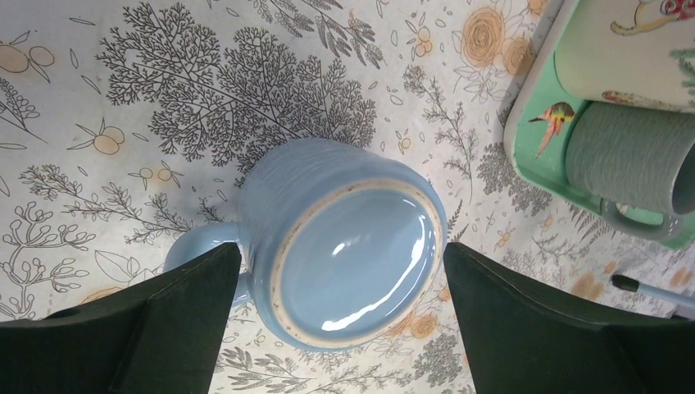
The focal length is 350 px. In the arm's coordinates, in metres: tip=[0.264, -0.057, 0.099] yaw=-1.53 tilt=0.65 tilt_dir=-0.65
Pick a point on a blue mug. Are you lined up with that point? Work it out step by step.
Blue mug: at (338, 230)
Spot straight below the gripper: (337, 238)
Error right in the image ≈ 0.000 m
Error up in the image ≈ 0.004 m
Image right, in the arm's axes = (cos(yaw), sin(yaw)) = (cos(-1.53), sin(-1.53)) = (0.041, -0.999)
Image up, in the arm's axes = (-sin(yaw), cos(yaw)) = (0.999, 0.041)
Move = error right × image right + error up × image up = 0.000 × (0.041, -0.999) + 0.004 × (0.999, 0.041) = (0.004, 0.000) m
New position = tip + move = (0.264, -0.057) + (0.004, 0.000) = (0.268, -0.057) m
Distance to move = √(0.004² + 0.000²) = 0.004 m
Lined up (within 0.02 m)? 0.004 < 0.02, so yes
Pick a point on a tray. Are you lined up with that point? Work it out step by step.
Tray: at (539, 170)
Spot straight below the gripper: (337, 238)
Error right in the image ≈ 0.238 m
Error up in the image ≈ -0.022 m (measured in the arm's xy plane; from this camera angle, the point appears above the landing spot)
Image right, in the arm's axes = (cos(yaw), sin(yaw)) = (cos(-1.53), sin(-1.53)) = (0.041, -0.999)
Image up, in the arm's axes = (-sin(yaw), cos(yaw)) = (0.999, 0.041)
Move = error right × image right + error up × image up = 0.238 × (0.041, -0.999) + (-0.022) × (0.999, 0.041) = (-0.012, -0.239) m
New position = tip + move = (0.264, -0.057) + (-0.012, -0.239) = (0.252, -0.296) m
Distance to move = √((-0.012)² + (-0.239)²) = 0.239 m
Lined up (within 0.02 m)? 0.239 ≥ 0.02, so no
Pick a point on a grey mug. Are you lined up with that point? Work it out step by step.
Grey mug: at (630, 151)
Spot straight below the gripper: (337, 238)
Error right in the image ≈ 0.266 m
Error up in the image ≈ 0.005 m
Image right, in the arm's axes = (cos(yaw), sin(yaw)) = (cos(-1.53), sin(-1.53)) = (0.041, -0.999)
Image up, in the arm's axes = (-sin(yaw), cos(yaw)) = (0.999, 0.041)
Move = error right × image right + error up × image up = 0.266 × (0.041, -0.999) + 0.005 × (0.999, 0.041) = (0.016, -0.266) m
New position = tip + move = (0.264, -0.057) + (0.016, -0.266) = (0.280, -0.323) m
Distance to move = √(0.016² + (-0.266)²) = 0.266 m
Lined up (within 0.02 m)? 0.266 ≥ 0.02, so no
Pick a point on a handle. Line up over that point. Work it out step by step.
Handle: at (662, 231)
Spot straight below the gripper: (337, 238)
Error right in the image ≈ 0.324 m
Error up in the image ≈ -0.071 m
Image right, in the arm's axes = (cos(yaw), sin(yaw)) = (cos(-1.53), sin(-1.53)) = (0.041, -0.999)
Image up, in the arm's axes = (-sin(yaw), cos(yaw)) = (0.999, 0.041)
Move = error right × image right + error up × image up = 0.324 × (0.041, -0.999) + (-0.071) × (0.999, 0.041) = (-0.058, -0.327) m
New position = tip + move = (0.264, -0.057) + (-0.058, -0.327) = (0.206, -0.384) m
Distance to move = √((-0.058)² + (-0.327)²) = 0.332 m
Lined up already (within 0.02 m)? 0.332 ≥ 0.02, so no
